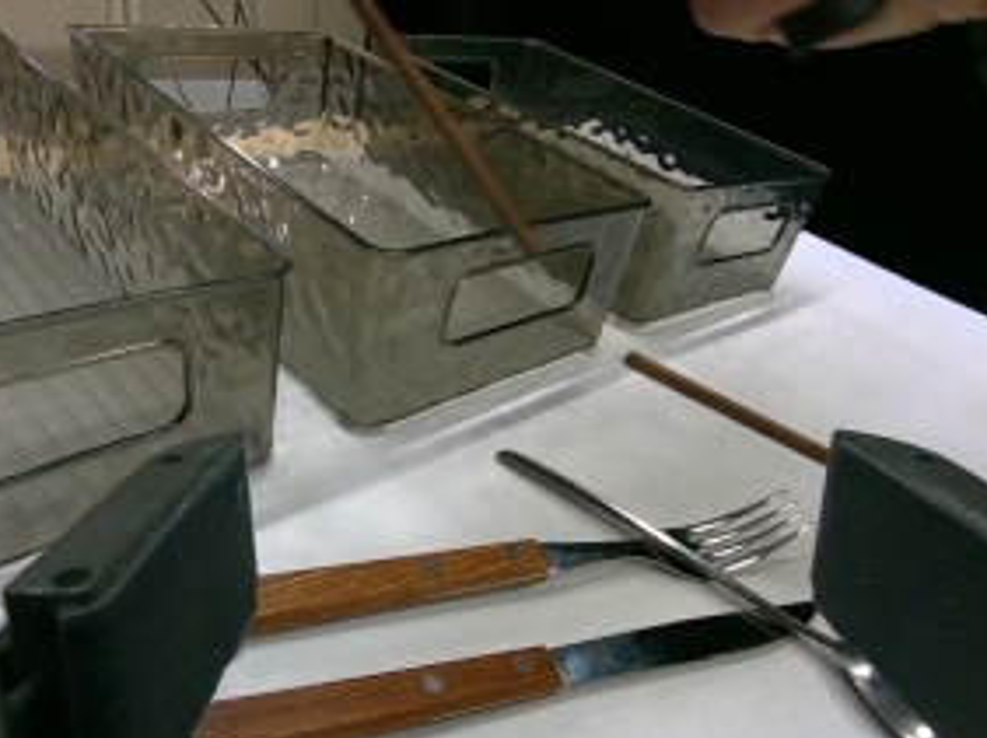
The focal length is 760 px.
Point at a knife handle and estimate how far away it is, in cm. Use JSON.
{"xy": [267, 725], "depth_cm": 18.3}
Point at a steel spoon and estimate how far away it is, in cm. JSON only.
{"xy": [652, 533], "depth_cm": 26.7}
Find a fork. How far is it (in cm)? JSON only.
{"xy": [355, 589], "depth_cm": 21.8}
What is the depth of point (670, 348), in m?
0.39
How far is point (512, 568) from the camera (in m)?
0.23
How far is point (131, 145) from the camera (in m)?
0.27
